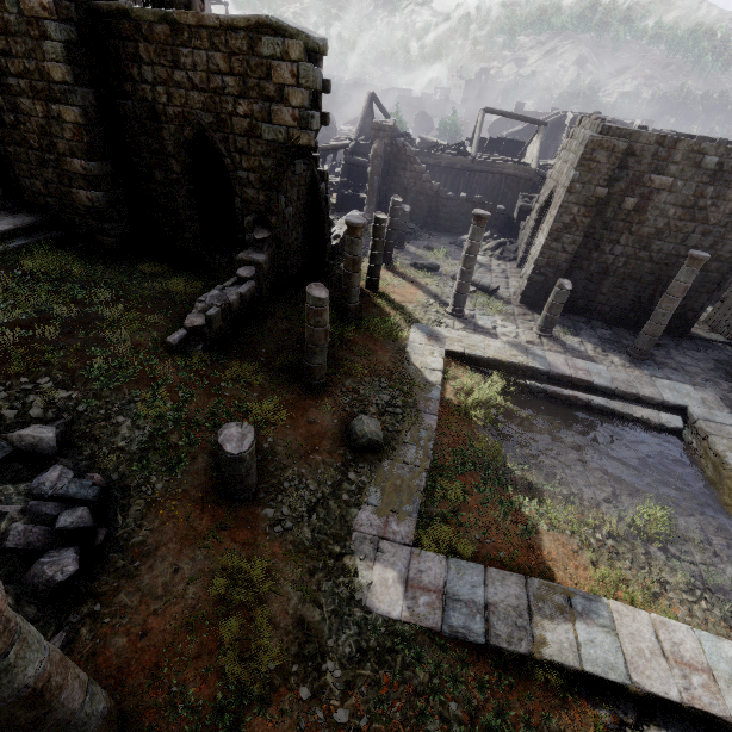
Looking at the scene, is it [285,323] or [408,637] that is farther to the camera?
[285,323]

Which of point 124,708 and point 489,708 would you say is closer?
point 124,708

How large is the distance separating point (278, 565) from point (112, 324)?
264 inches

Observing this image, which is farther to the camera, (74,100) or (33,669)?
(74,100)

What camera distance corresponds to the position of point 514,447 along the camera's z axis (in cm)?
987

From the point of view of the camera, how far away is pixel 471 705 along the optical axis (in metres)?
5.21

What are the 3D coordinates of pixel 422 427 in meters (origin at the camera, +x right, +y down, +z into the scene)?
(1.44, 1.56, 9.64)

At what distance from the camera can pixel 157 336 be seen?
9.03m

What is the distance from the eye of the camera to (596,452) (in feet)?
33.6

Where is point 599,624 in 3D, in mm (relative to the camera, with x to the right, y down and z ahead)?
(3762, 4162, 6094)

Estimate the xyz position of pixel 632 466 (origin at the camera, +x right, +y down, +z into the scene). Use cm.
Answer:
(701, 265, 996)

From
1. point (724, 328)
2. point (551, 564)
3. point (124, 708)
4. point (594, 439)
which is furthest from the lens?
point (724, 328)

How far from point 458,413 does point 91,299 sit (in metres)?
9.85

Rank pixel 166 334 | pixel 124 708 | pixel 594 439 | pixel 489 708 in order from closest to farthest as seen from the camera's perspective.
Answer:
pixel 124 708 → pixel 489 708 → pixel 166 334 → pixel 594 439

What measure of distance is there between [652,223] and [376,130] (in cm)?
1605

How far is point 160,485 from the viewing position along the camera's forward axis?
6649mm

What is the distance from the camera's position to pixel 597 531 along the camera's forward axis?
8.17 m

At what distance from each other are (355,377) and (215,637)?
6495 mm

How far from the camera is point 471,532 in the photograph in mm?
7487

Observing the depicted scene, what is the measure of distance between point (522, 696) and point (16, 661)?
19.8ft

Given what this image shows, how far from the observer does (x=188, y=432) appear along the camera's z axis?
746 cm

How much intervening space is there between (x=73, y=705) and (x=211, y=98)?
11.8 meters

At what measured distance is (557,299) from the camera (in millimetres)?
13811
